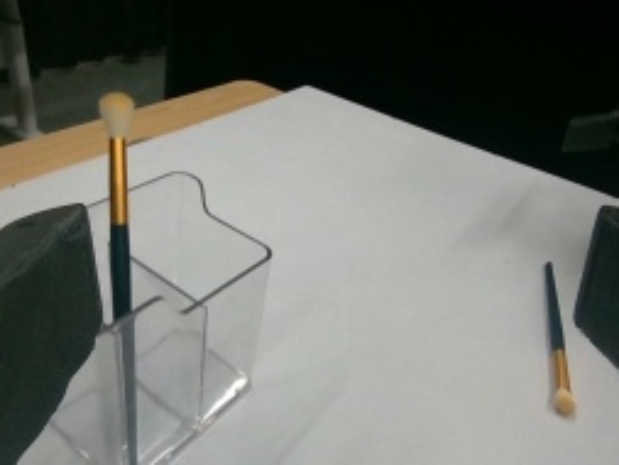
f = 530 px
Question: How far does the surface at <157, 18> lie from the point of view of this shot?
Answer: About 253.8 cm

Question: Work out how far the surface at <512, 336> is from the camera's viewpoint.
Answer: About 34.4 cm

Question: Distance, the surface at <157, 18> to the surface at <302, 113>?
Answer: About 223.5 cm

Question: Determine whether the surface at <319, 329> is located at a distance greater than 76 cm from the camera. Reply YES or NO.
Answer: NO

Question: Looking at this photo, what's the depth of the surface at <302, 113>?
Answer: About 61.1 cm

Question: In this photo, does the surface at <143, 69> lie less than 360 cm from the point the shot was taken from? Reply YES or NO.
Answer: YES

